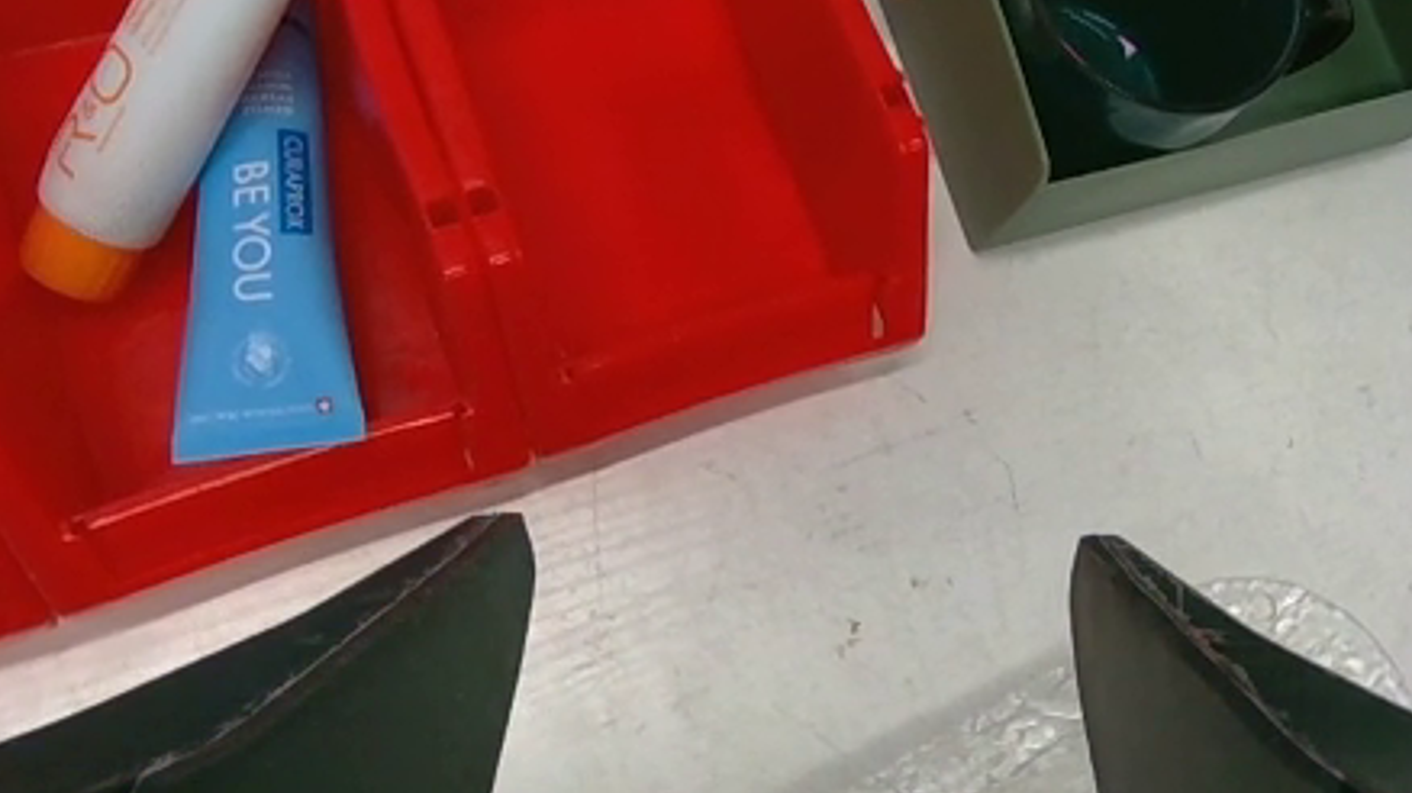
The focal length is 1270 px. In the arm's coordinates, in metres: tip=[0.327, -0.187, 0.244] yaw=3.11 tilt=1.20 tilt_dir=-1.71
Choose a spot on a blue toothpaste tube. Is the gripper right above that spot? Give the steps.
Blue toothpaste tube: at (265, 285)
Going straight down, the gripper lands at: (633, 695)
Gap right in the image ≈ -0.103 m
Gap up in the image ≈ 0.097 m
Image right, in the arm's axes = (cos(yaw), sin(yaw)) = (cos(3.11), sin(3.11)) = (-1.000, 0.032)
Image up, in the arm's axes = (-sin(yaw), cos(yaw)) = (-0.032, -1.000)
Move = gap right × image right + gap up × image up = -0.103 × (-1.000, 0.032) + 0.097 × (-0.032, -1.000) = (0.100, -0.100) m
New position = tip + move = (0.327, -0.187) + (0.100, -0.100) = (0.427, -0.287) m
Length of the move = √(0.100² + (-0.100)²) = 0.141 m
Lined up (within 0.02 m)? 0.141 ≥ 0.02, so no
